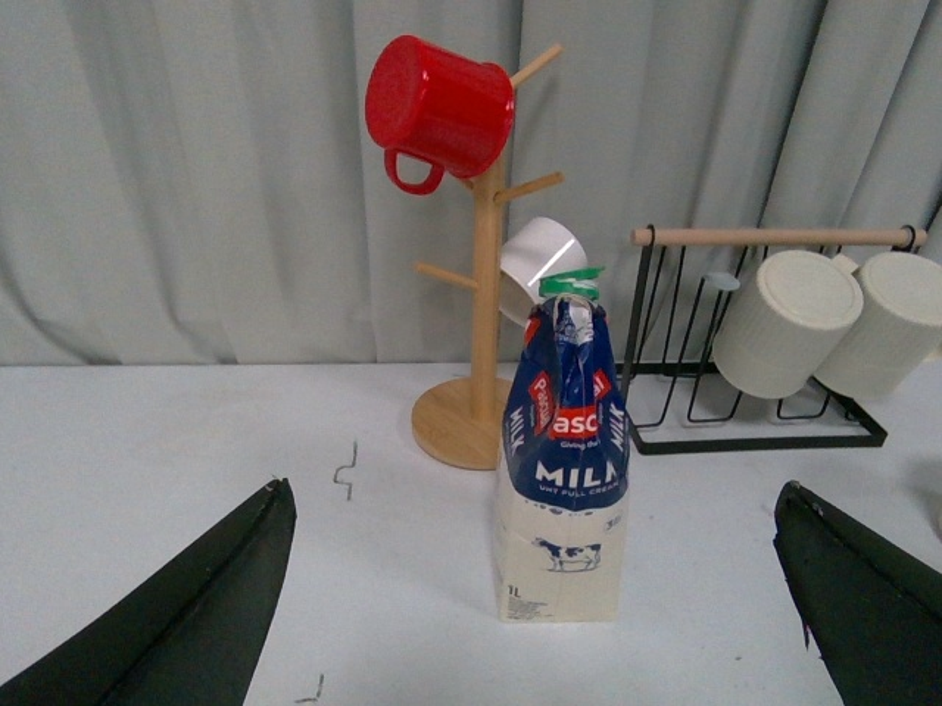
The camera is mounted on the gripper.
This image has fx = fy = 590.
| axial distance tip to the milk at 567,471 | 139mm |
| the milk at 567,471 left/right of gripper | right |
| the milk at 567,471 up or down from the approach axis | down |
